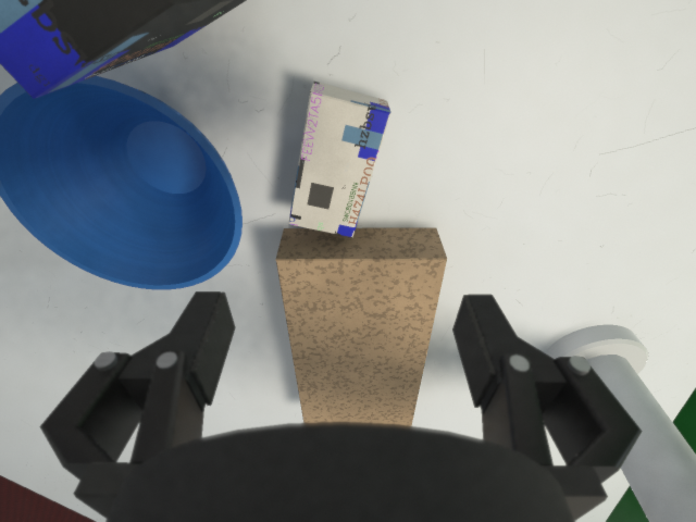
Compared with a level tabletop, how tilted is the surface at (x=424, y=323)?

approx. 0°

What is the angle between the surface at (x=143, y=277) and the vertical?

approx. 22°

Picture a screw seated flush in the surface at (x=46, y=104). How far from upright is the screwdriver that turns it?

approx. 63°

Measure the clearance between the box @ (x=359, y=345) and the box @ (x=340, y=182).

approx. 0.8 cm

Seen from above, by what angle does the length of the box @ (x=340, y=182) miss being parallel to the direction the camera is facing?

approx. 14°

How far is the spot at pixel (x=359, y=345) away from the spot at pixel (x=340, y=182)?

approx. 14.2 cm

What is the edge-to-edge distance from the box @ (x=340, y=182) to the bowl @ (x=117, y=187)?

approx. 3.7 cm

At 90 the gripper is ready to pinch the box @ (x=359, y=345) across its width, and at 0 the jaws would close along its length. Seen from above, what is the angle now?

approx. 89°

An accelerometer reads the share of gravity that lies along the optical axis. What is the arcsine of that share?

approx. 52°

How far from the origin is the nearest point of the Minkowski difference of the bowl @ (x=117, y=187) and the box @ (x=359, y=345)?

approx. 3.5 cm

